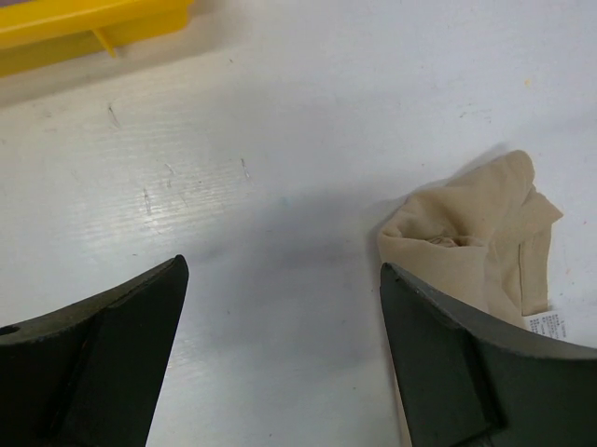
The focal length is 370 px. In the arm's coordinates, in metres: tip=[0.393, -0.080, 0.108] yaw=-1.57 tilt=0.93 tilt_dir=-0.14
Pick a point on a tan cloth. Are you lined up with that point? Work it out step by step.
Tan cloth: at (473, 237)
Spot straight below the gripper: (263, 257)
Offset right in the image ≈ 0.139 m
Offset up in the image ≈ 0.015 m
Image right, in the arm's axes = (cos(yaw), sin(yaw)) = (cos(-1.57), sin(-1.57)) = (0.001, -1.000)
Image up, in the arm's axes = (-sin(yaw), cos(yaw)) = (1.000, 0.001)
Move = offset right × image right + offset up × image up = 0.139 × (0.001, -1.000) + 0.015 × (1.000, 0.001) = (0.015, -0.139) m
Target = tip + move = (0.393, -0.080) + (0.015, -0.139) = (0.408, -0.219) m
Length of the move = √(0.015² + (-0.139)²) = 0.140 m
Lined up (within 0.02 m)? 0.140 ≥ 0.02, so no
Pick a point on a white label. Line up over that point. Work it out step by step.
White label: at (548, 323)
Spot straight below the gripper: (263, 257)
Offset right in the image ≈ 0.223 m
Offset up in the image ≈ -0.051 m
Image right, in the arm's axes = (cos(yaw), sin(yaw)) = (cos(-1.57), sin(-1.57)) = (0.001, -1.000)
Image up, in the arm's axes = (-sin(yaw), cos(yaw)) = (1.000, 0.001)
Move = offset right × image right + offset up × image up = 0.223 × (0.001, -1.000) + (-0.051) × (1.000, 0.001) = (-0.051, -0.223) m
Target = tip + move = (0.393, -0.080) + (-0.051, -0.223) = (0.342, -0.303) m
Length of the move = √((-0.051)² + (-0.223)²) = 0.229 m
Lined up to begin with (within 0.02 m)? 0.229 ≥ 0.02, so no
